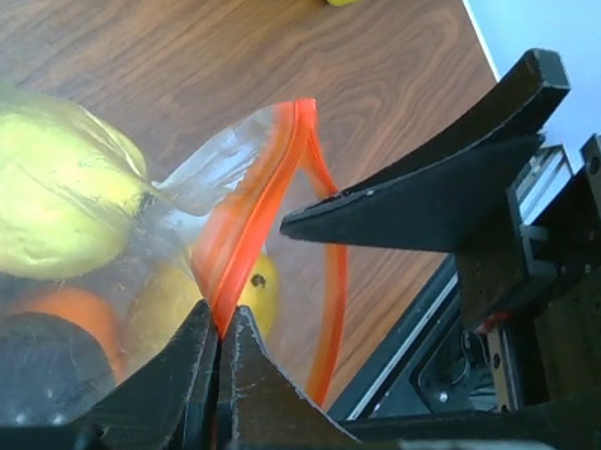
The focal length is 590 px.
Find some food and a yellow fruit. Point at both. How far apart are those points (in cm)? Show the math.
Food: at (33, 191), depth: about 23.3 cm
Yellow fruit: at (167, 297), depth: about 26.0 cm
Difference in the image plane: about 6.7 cm
Depth difference = 26.0 - 23.3 = 2.7 cm
Distance = sqrt(difference in the image plane^2 + depth difference^2) = sqrt(6.7^2 + 2.7^2) = 7.2 cm
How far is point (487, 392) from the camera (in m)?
0.595
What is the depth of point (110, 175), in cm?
24.8
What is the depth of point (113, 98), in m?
0.395
